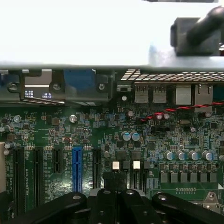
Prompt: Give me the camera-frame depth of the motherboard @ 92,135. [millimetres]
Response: 195 millimeters

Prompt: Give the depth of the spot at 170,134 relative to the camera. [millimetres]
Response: 201 millimeters

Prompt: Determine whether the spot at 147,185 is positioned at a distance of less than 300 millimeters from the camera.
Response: yes

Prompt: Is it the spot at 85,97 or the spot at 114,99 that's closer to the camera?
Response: the spot at 85,97

